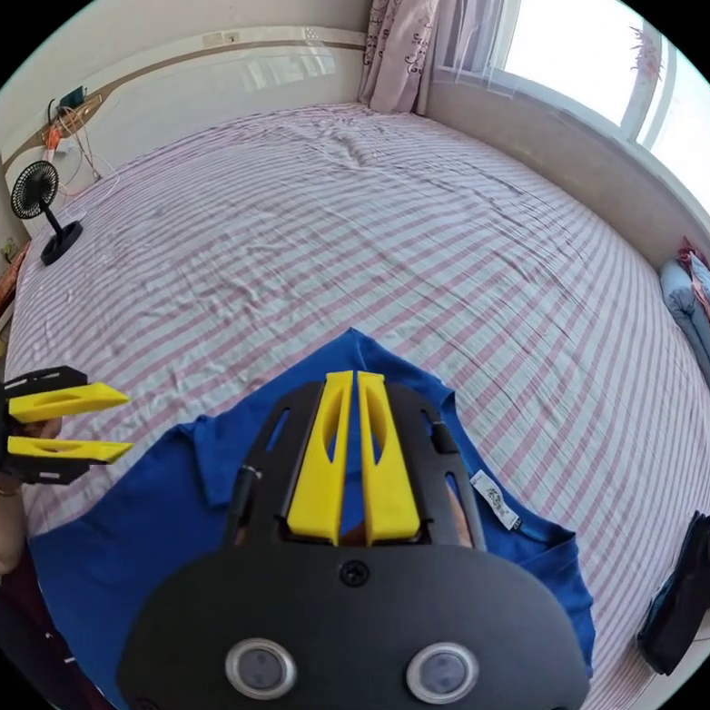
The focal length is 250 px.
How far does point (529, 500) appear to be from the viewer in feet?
0.867

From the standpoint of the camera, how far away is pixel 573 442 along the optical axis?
1.009 feet

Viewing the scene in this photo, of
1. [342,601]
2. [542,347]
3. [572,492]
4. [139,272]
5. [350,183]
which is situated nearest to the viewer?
[342,601]

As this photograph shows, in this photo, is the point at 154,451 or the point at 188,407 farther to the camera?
the point at 188,407

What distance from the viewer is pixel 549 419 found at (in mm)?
328

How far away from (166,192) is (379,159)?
2.620 feet

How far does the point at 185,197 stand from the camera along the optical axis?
0.630m

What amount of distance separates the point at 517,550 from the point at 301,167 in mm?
1110

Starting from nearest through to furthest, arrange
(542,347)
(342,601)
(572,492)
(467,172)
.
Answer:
1. (342,601)
2. (572,492)
3. (542,347)
4. (467,172)

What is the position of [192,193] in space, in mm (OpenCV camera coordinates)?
(-528, -537, 640)

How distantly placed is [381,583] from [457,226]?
2.347 feet

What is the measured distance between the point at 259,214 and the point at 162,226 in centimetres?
30.1

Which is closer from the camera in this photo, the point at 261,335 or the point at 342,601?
the point at 342,601

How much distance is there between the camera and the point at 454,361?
374 mm

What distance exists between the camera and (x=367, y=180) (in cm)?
69.7

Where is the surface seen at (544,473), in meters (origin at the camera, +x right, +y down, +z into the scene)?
(0.280, 0.168, 0.285)

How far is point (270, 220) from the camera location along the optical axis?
560 millimetres

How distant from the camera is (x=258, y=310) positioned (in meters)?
0.421

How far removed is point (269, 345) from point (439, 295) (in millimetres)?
314

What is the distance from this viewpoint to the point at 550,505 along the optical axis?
0.854ft

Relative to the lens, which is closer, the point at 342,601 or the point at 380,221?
the point at 342,601

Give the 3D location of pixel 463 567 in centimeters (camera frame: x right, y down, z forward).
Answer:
(2.4, 4.6, 4.0)

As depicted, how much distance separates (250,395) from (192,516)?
0.575 feet
